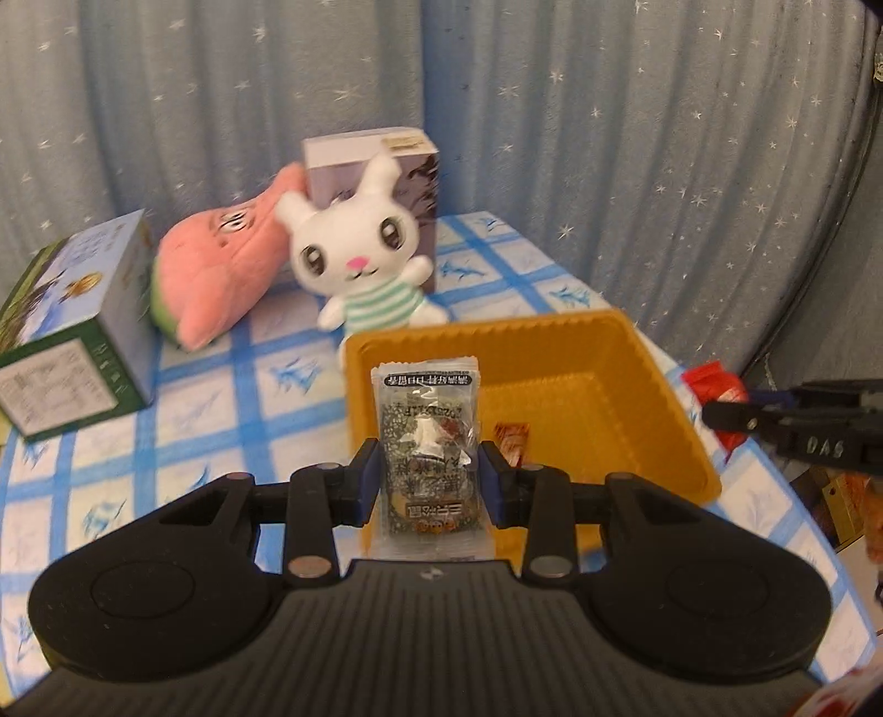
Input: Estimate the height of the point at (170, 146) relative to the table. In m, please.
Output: Roughly 0.181 m
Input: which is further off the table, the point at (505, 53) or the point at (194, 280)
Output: The point at (505, 53)
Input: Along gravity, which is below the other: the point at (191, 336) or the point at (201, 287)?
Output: The point at (191, 336)
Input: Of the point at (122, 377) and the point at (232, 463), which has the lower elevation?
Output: The point at (232, 463)
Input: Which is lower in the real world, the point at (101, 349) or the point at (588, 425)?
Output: The point at (588, 425)
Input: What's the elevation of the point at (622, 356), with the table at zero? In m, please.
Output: Roughly 0.048 m
